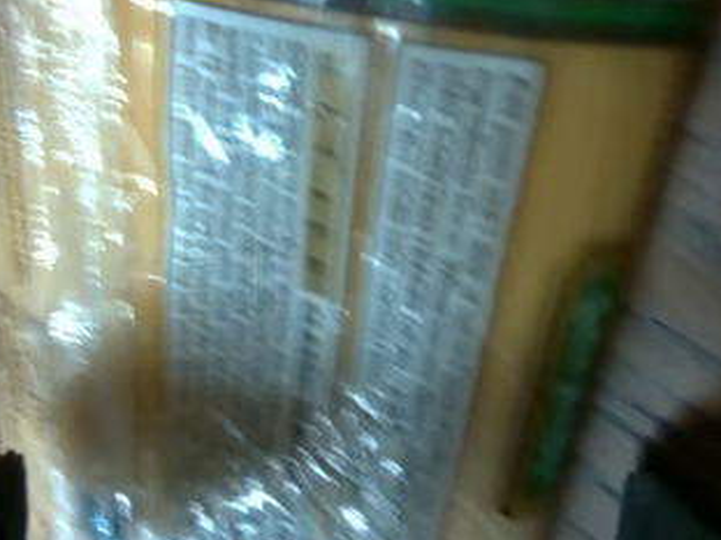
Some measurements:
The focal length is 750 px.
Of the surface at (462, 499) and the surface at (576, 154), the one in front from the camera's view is the surface at (576, 154).
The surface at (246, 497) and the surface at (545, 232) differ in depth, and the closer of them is the surface at (545, 232).
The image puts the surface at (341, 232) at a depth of three inches.
